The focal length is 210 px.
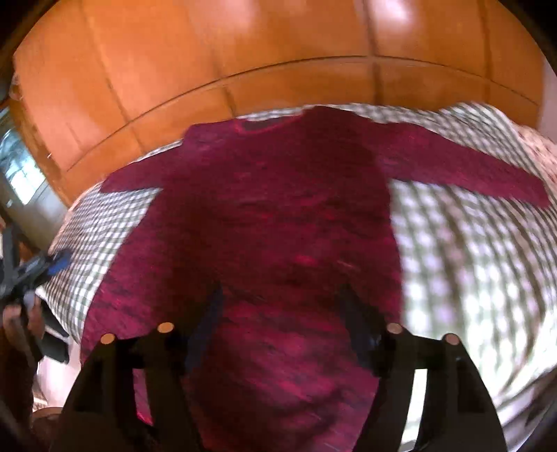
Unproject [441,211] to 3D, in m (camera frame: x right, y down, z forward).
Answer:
(0.218, -0.030, 0.217)

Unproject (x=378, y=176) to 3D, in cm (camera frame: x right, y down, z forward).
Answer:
(13.8, -7.7, 25.5)

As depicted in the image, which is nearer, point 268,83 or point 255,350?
point 255,350

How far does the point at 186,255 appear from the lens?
24.6 cm

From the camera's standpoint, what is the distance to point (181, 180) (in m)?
0.371

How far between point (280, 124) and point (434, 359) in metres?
0.448

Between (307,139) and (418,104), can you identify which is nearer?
(307,139)

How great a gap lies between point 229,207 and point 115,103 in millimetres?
680

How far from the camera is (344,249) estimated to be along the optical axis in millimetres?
205

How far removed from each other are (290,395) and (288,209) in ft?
0.644

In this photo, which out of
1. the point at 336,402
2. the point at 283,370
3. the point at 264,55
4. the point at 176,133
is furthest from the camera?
the point at 176,133

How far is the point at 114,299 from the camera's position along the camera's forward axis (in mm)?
229

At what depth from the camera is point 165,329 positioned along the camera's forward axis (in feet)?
0.230

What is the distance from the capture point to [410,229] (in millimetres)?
217

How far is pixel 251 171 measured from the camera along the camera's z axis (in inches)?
12.70

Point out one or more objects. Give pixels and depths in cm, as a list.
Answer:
- fuzzy knitted crimson sweater (279, 223): 24.6 cm

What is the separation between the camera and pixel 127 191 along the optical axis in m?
0.485

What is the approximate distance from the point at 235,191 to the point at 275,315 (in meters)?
0.192
